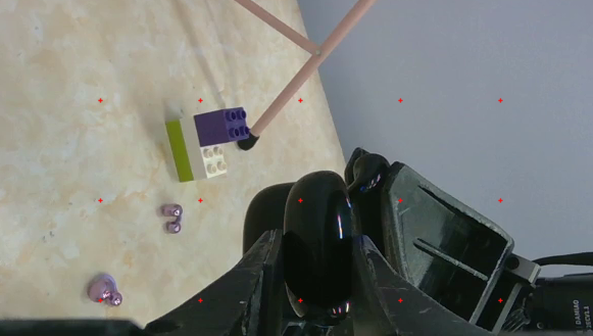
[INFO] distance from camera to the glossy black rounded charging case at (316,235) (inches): 5.4
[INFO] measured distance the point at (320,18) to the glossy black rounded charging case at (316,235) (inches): 29.1
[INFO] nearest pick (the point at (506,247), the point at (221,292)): point at (221,292)
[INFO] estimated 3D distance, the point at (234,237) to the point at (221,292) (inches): 17.6
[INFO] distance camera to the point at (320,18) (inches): 32.1
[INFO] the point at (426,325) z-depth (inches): 3.0
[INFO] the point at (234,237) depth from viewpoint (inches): 20.9
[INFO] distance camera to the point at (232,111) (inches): 16.8
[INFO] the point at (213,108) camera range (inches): 21.0
